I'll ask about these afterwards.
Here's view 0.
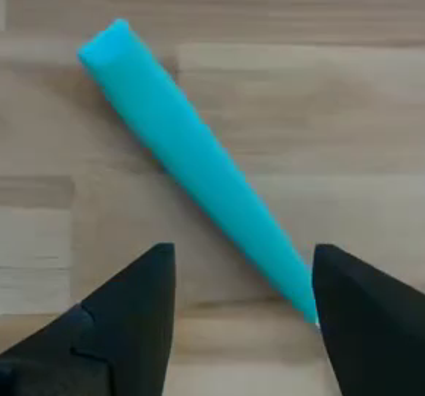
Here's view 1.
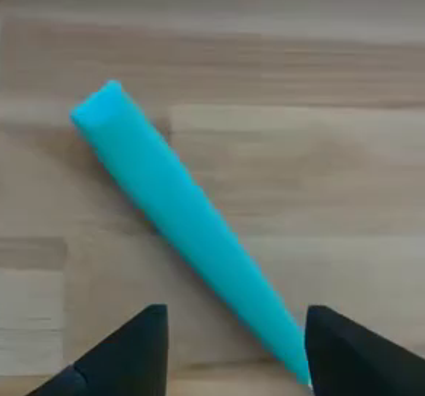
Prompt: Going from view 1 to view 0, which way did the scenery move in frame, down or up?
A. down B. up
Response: B

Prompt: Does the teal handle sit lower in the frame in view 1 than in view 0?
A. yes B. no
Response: A

